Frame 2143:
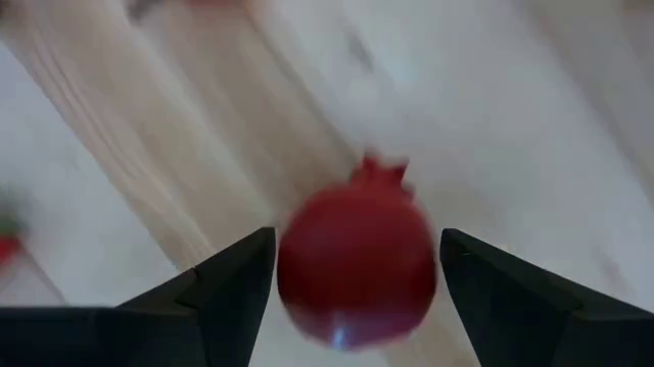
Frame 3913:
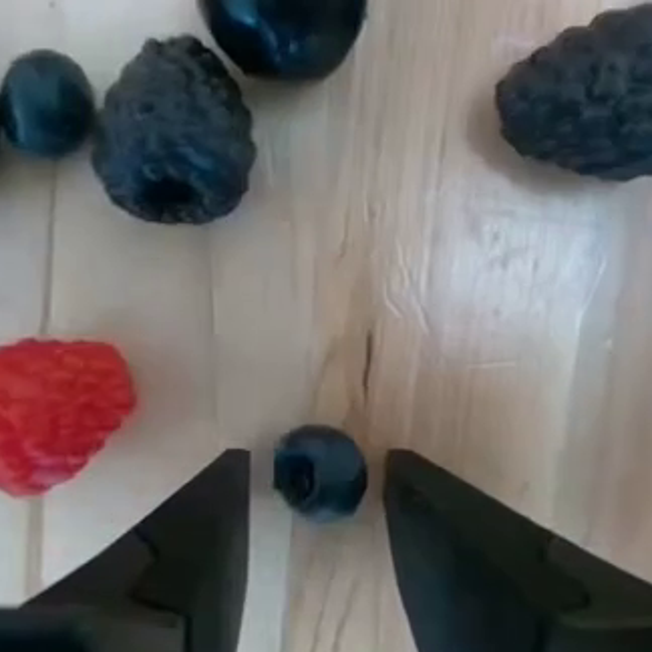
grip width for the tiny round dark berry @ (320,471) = 1.4 centimeters
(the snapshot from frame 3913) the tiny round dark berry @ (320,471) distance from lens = 9.9 centimeters
